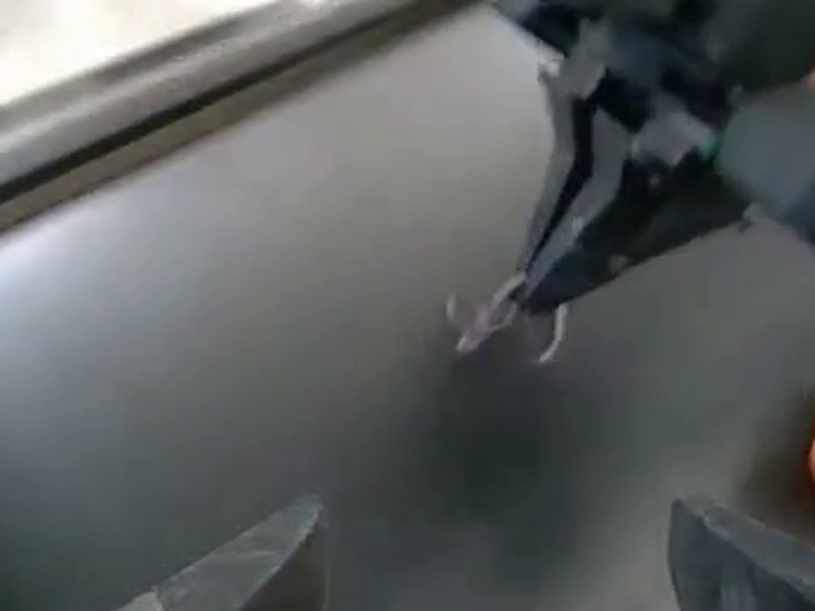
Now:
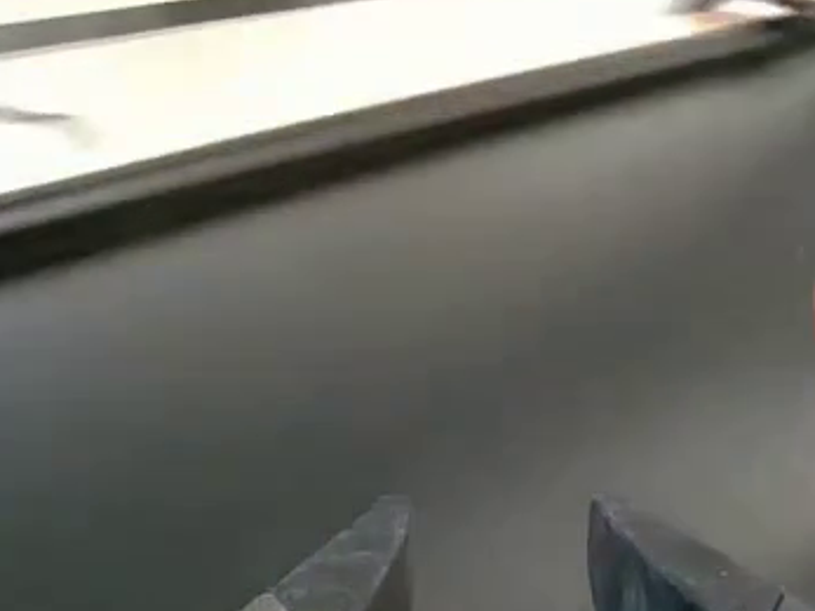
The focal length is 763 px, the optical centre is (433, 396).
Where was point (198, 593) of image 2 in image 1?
[296, 375]
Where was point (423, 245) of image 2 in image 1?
[404, 105]
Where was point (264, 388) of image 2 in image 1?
[305, 228]
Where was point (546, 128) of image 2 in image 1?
[480, 0]
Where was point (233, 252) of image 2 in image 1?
[252, 140]
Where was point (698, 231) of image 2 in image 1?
hidden
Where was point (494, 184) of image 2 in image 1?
[449, 49]
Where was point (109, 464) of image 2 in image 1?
[200, 302]
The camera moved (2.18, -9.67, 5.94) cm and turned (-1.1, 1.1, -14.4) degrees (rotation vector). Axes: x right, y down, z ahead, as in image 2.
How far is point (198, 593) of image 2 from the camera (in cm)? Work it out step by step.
In image 1: (296, 375)
Lens distortion: small
Corrected for the turn = (296, 375) rotated by (1.1, -1.1, 14.4) degrees = (292, 325)
Shift in y = 325 - 593 = -268 px
Pixels from centre = 325 - 396 = -71 px
Depth = (focal length × move down - pixels from centre × move ahead) / shift = (763 × (-9.67) - (-71) × 5.94) / (-268) = (-7378.21 - (-421.74)) / (-268) = -6956.47 / (-268) = 26.0 cm
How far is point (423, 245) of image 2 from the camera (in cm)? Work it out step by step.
In image 1: (404, 105)
Lens distortion: small
Corrected for the turn = (404, 105) rotated by (1.1, -1.1, 14.4) degrees = (465, 88)
Shift in y = 88 - 245 = -157 px
Pixels from centre = 88 - 396 = -308 px
Depth = (focal length × move down - pixels from centre × move ahead) / shift = (763 × (-9.67) - (-308) × 5.94) / (-157) = (-7378.21 - (-1829.52)) / (-157) = -5548.69 / (-157) = 35.3 cm
